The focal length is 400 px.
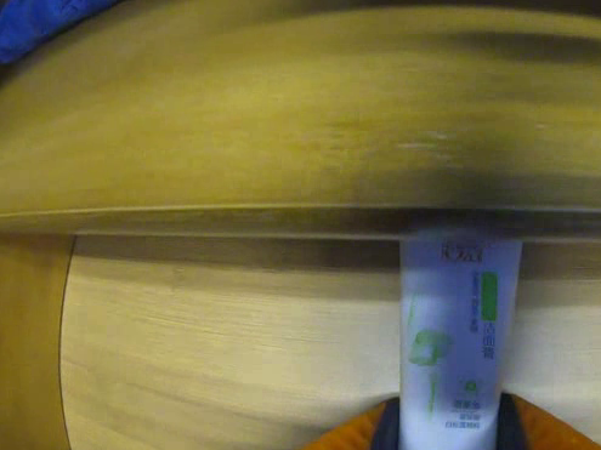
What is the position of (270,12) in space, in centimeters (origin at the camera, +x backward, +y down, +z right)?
(-11.3, -7.8, -1.7)

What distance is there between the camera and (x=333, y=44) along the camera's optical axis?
97 millimetres

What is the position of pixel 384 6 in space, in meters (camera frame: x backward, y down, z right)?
(-0.098, -0.073, 0.017)

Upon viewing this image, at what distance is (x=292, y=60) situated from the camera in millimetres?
98

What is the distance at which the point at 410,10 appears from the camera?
9.4 centimetres

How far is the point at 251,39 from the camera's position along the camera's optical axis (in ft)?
0.357

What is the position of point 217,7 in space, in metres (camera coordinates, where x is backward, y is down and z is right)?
(-0.127, -0.091, -0.040)

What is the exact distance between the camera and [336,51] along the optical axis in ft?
0.311

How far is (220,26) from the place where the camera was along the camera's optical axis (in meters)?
0.119

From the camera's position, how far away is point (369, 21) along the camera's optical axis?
97 millimetres

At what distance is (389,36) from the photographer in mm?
92

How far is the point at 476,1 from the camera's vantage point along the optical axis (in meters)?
0.090
